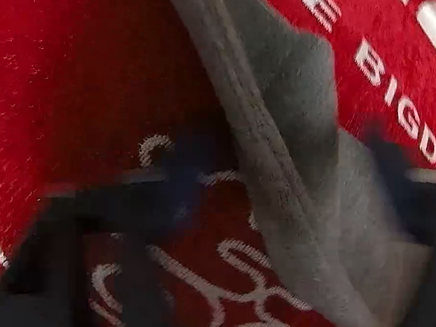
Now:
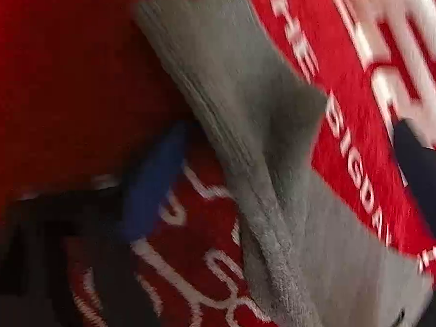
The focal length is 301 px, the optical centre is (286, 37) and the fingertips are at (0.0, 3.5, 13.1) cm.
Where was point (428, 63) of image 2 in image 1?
out of view
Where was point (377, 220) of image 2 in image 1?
out of view
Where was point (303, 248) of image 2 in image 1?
[334, 220]
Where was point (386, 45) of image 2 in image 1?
out of view
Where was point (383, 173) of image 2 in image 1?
out of view
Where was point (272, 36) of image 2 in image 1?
out of view
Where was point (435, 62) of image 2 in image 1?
out of view
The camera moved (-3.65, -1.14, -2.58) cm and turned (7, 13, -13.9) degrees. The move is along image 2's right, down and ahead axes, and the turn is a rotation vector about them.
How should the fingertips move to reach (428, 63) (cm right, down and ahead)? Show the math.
In image 1: out of view, so can't triangulate
Depth ≈ 31.8 cm
Right of the camera ≈ 16.4 cm
Down from the camera ≈ 3.0 cm
From the fingertips = (right, down, depth) - fingertips = (16.4, 3.0, 31.8) - (0.0, 3.5, 13.1) = (16.4, -0.5, 18.7) cm
Between the fingers? no
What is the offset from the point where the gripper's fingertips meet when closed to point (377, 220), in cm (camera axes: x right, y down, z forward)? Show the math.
In image 1: out of view, so can't triangulate
Depth ≈ 25.1 cm
Right of the camera ≈ 9.1 cm
Down from the camera ≈ 18.3 cm
From the fingertips = (right, down, depth) - fingertips = (9.1, 18.3, 25.1) - (0.0, 3.5, 13.1) = (9.1, 14.8, 12.0) cm
Between the fingers? no
